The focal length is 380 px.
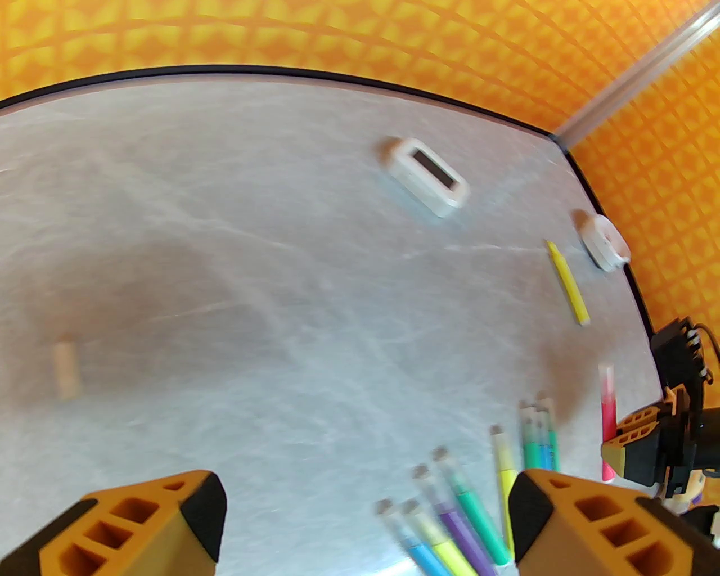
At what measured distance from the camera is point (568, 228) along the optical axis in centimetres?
51.9

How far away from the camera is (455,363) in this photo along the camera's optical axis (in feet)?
1.05

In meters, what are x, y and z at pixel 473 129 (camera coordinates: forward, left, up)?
(0.501, -0.172, 0.258)

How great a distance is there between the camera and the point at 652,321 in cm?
59.6

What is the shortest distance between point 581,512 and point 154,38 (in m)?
0.48

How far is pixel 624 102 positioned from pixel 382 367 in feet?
2.51

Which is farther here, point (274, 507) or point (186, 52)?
point (186, 52)

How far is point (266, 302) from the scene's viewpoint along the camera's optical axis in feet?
0.88

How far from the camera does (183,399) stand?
21.8cm

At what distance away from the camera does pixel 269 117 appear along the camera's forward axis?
33.7 centimetres

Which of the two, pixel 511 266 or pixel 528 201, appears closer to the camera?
pixel 511 266

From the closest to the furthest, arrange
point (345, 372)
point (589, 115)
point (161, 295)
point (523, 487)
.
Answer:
point (523, 487)
point (161, 295)
point (345, 372)
point (589, 115)

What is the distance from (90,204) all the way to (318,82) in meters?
0.30

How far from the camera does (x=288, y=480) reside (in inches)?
8.93

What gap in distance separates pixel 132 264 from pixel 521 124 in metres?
0.71

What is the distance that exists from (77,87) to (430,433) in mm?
495

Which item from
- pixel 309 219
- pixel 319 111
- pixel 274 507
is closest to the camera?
pixel 274 507

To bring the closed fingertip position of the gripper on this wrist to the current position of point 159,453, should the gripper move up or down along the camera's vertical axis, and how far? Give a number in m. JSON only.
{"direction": "down", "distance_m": 0.048}

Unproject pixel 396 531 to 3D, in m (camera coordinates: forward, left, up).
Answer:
(0.239, -0.028, -0.168)

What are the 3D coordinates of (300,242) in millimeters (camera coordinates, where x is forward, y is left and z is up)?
(299, 47, 49)

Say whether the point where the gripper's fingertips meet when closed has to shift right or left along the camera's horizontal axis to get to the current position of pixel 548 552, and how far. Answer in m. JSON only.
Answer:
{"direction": "right", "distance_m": 0.048}

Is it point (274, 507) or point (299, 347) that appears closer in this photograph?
point (274, 507)

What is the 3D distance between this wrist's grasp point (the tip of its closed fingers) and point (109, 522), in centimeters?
6.0

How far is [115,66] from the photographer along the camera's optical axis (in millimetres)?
278

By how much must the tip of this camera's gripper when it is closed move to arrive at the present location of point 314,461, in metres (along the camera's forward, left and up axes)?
(0.147, 0.025, -0.062)

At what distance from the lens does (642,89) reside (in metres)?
0.50
